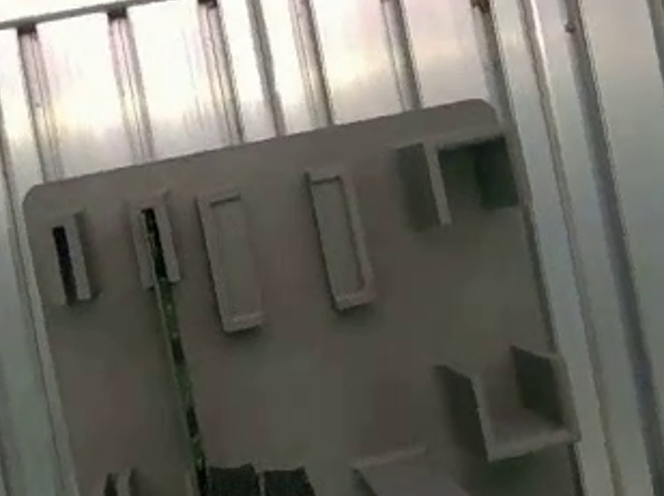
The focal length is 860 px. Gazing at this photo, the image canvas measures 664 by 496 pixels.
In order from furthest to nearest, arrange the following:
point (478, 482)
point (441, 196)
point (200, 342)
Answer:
point (478, 482), point (200, 342), point (441, 196)

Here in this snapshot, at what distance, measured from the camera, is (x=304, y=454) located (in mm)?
368

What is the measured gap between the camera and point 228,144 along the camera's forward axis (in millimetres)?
366

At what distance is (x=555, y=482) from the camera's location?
1.288 feet

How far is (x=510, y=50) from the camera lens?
38.6 cm

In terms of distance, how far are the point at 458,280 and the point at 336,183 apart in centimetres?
6.9

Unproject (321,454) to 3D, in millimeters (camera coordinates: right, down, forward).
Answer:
(-6, 86, 370)

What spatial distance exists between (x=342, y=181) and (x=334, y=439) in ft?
0.358

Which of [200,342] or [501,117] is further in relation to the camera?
[501,117]

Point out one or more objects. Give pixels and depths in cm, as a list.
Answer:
- gray fixture plate (379, 385): 37.3 cm

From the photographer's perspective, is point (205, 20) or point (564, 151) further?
point (564, 151)

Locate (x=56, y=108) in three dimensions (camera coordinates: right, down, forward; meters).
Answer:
(-0.117, -0.060, 0.350)

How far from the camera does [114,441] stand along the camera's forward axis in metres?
0.354

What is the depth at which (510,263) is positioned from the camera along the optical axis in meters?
0.383

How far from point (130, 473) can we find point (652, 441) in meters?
0.232

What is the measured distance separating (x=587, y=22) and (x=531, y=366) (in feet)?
0.505

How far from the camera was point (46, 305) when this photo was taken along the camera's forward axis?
346 millimetres

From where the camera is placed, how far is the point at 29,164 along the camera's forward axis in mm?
349
